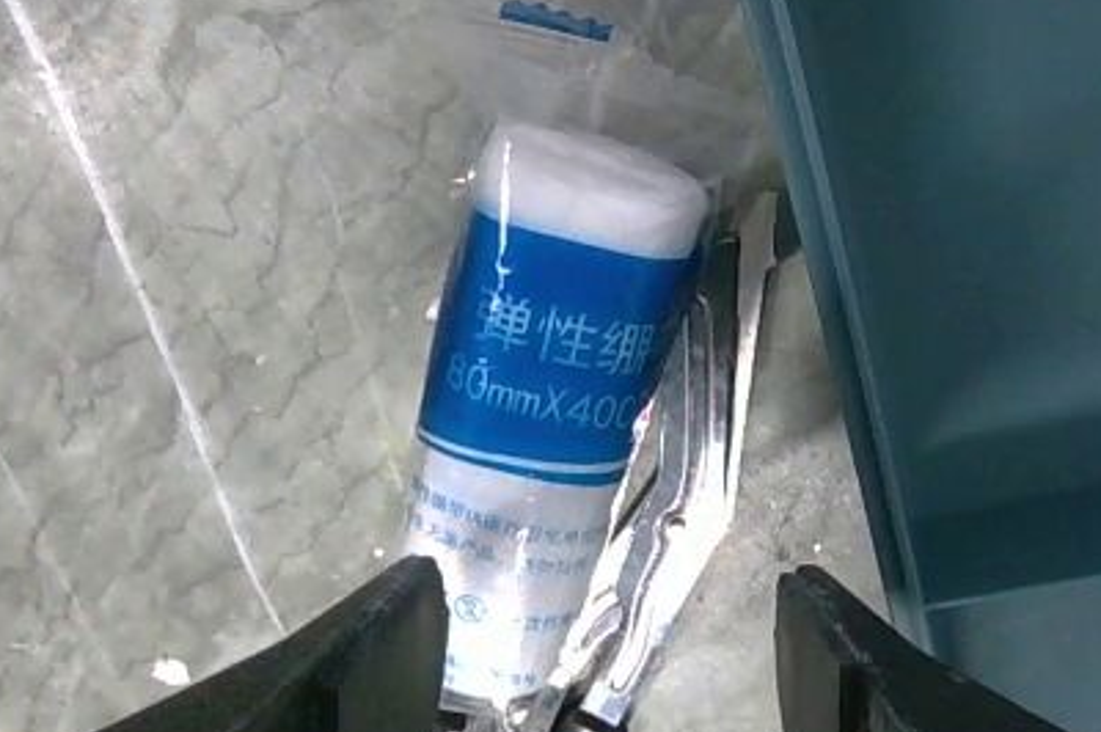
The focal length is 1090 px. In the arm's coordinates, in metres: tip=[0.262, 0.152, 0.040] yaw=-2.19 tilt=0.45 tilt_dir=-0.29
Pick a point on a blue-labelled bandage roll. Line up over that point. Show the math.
Blue-labelled bandage roll: pixel (549, 394)
Going straight down, the gripper lands at: (662, 475)
Offset right in the image: about -0.011 m
Offset up in the image: about 0.026 m
Image right, in the arm's axes = (cos(yaw), sin(yaw)) = (cos(-2.19), sin(-2.19)) = (-0.580, -0.814)
Image up, in the arm's axes = (-sin(yaw), cos(yaw)) = (0.814, -0.580)
Move = offset right * image right + offset up * image up = -0.011 * (-0.580, -0.814) + 0.026 * (0.814, -0.580) = (0.028, -0.006) m
Target = tip + move = (0.262, 0.152) + (0.028, -0.006) = (0.290, 0.146) m
Distance to move = sqrt(0.028^2 + (-0.006)^2) = 0.029 m
Lined up to begin with (within 0.02 m)? 0.029 >= 0.02, so no
